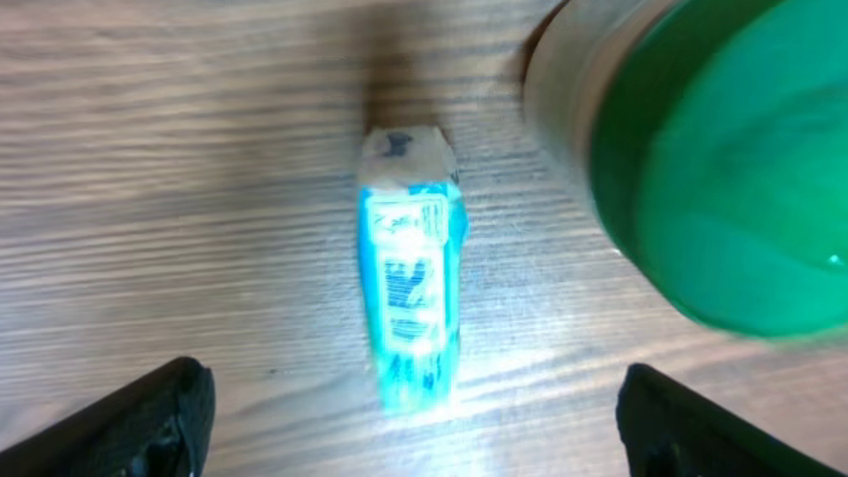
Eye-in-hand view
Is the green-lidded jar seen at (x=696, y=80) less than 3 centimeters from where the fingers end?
No
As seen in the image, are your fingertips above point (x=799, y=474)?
Yes
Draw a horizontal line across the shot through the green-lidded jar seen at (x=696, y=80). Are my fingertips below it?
Yes
